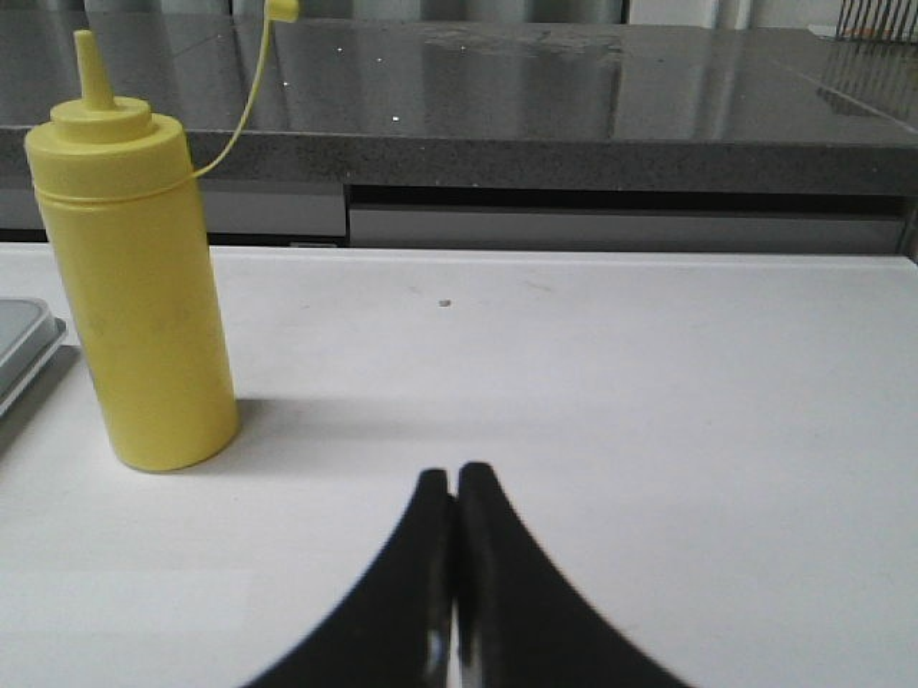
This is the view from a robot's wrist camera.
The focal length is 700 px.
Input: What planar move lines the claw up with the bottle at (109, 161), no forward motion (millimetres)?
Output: Left 136 millimeters and up 35 millimeters.
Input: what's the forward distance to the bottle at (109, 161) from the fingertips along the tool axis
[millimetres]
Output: 177 millimeters.
